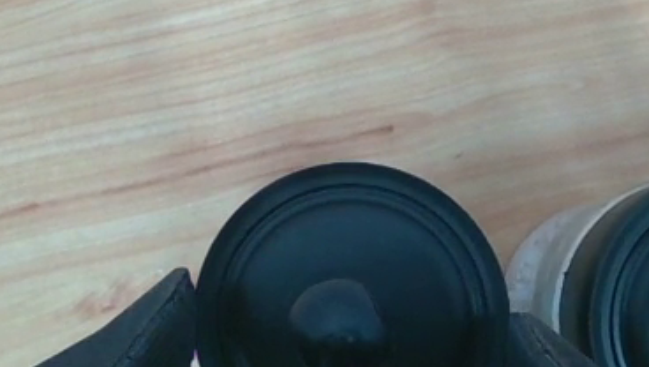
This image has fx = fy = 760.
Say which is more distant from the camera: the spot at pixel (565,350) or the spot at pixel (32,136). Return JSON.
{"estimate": "spot at pixel (32,136)"}
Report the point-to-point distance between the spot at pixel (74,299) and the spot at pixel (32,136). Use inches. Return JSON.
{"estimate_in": 2.3}
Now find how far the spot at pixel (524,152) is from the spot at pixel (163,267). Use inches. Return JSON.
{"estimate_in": 5.0}
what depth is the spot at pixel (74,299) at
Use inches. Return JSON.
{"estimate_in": 10.3}
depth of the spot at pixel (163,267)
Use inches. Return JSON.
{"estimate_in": 10.2}
